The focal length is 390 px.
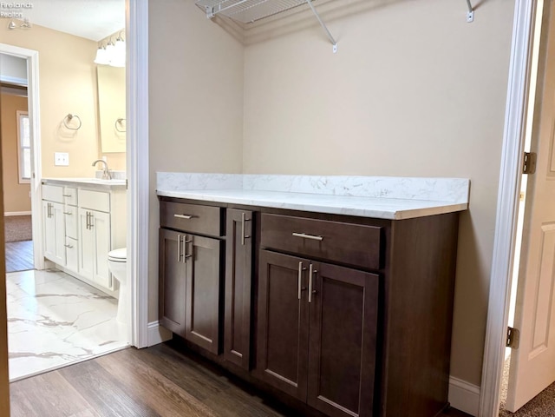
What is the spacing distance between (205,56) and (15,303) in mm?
2273

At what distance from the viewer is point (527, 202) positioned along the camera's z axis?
166 cm

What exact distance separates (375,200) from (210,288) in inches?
36.1

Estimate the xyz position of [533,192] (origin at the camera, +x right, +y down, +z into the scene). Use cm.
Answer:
(108, -7, 164)

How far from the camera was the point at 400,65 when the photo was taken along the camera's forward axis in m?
1.88

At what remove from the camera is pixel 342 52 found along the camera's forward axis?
211cm

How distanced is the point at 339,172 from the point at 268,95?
2.49ft

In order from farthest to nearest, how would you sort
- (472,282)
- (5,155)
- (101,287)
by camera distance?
(5,155), (101,287), (472,282)

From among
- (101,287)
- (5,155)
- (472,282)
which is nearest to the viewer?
(472,282)

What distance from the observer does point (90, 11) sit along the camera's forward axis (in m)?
3.31

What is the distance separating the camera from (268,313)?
167 cm

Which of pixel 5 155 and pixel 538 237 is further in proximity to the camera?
pixel 5 155

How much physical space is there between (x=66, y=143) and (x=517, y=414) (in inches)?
163

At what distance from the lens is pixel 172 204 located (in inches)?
85.0

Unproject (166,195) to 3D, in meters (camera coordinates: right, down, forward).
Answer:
(-0.63, -0.07, 2.19)

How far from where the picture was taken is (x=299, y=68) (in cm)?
233

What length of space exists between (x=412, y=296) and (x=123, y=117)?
3394mm

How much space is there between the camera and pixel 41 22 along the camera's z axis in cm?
355

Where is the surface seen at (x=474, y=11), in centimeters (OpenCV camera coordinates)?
(83, -83, 165)

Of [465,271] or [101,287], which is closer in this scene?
[465,271]

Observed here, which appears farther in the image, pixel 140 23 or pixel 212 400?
pixel 140 23

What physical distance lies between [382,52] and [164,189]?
139 cm

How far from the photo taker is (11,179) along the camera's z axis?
723cm
